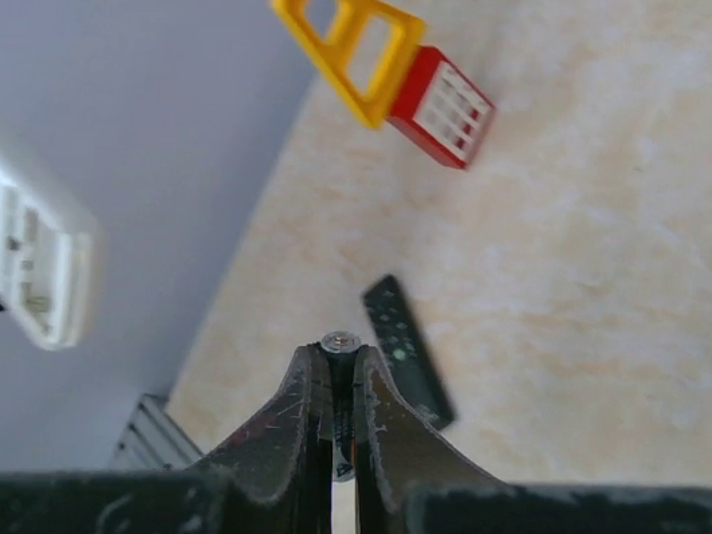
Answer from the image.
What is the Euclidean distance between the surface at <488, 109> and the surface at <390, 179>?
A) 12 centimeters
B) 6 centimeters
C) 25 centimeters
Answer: A) 12 centimeters
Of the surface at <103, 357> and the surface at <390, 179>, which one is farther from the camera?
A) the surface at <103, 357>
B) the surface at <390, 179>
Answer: A) the surface at <103, 357>
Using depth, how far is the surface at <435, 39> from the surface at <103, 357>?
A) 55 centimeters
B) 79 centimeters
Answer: A) 55 centimeters
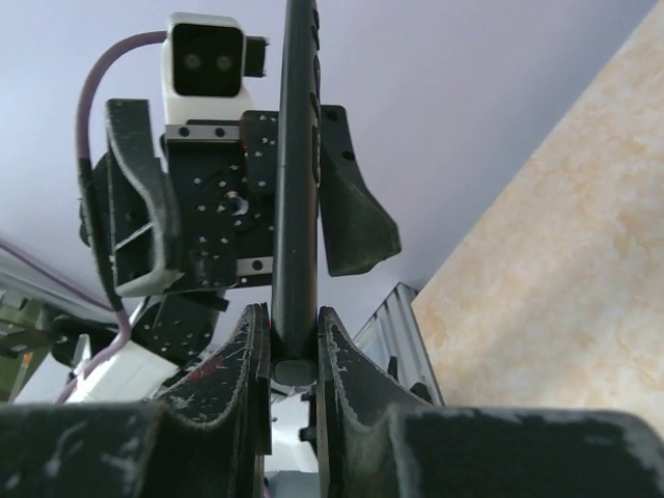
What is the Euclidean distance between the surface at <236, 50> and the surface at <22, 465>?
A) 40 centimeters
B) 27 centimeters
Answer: B) 27 centimeters
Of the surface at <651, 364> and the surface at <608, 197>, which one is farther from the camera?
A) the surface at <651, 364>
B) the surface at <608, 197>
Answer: B) the surface at <608, 197>
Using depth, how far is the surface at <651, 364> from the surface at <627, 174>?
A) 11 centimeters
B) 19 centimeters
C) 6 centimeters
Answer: B) 19 centimeters
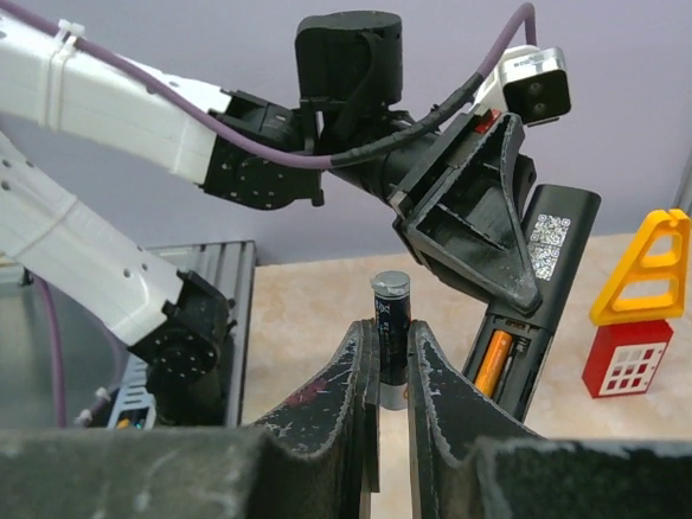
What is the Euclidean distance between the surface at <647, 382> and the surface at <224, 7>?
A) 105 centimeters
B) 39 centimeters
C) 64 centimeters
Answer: C) 64 centimeters
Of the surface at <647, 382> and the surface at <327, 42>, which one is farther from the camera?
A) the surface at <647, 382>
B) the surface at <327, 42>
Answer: A) the surface at <647, 382>
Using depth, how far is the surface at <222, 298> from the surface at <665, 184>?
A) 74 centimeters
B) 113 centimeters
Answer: A) 74 centimeters
